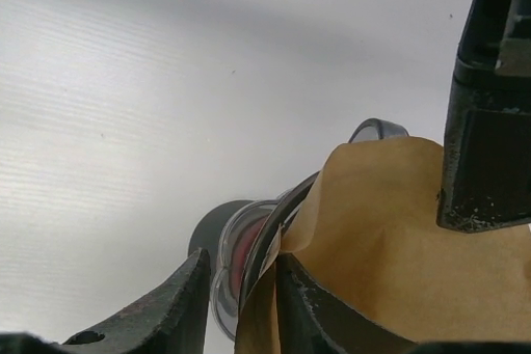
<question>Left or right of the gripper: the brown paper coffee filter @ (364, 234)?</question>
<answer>Right.</answer>
